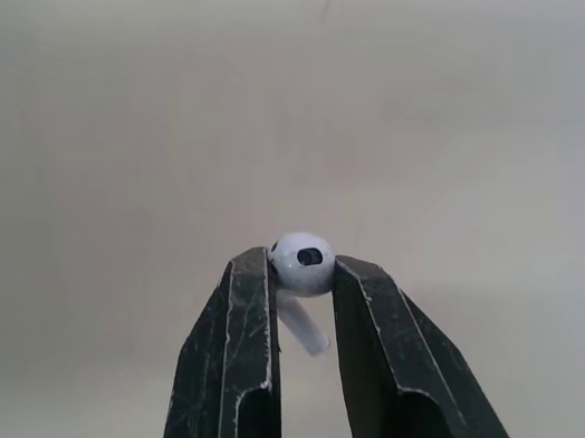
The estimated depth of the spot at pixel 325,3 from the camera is 0.16 m.
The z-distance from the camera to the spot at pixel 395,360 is 0.06 m.
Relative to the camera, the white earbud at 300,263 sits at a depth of 0.10 m.
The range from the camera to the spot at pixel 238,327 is 0.07 m.
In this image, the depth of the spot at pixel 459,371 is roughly 0.06 m.
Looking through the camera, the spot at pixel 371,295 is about 0.08 m away.
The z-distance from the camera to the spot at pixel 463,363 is 0.07 m.
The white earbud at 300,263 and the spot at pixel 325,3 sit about 0.11 m from each other.
